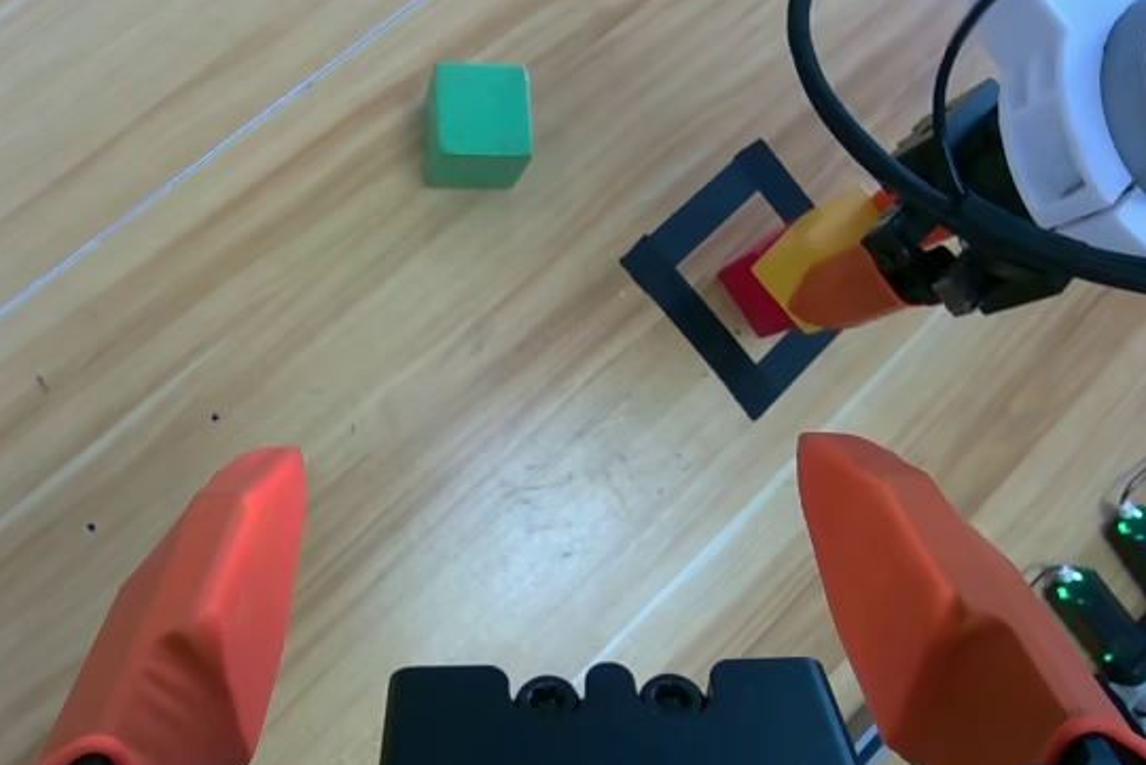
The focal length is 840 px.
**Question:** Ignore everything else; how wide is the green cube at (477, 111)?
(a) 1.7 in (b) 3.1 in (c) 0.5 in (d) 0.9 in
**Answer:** (a) 1.7 in

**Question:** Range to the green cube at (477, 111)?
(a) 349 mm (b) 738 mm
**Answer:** (a) 349 mm

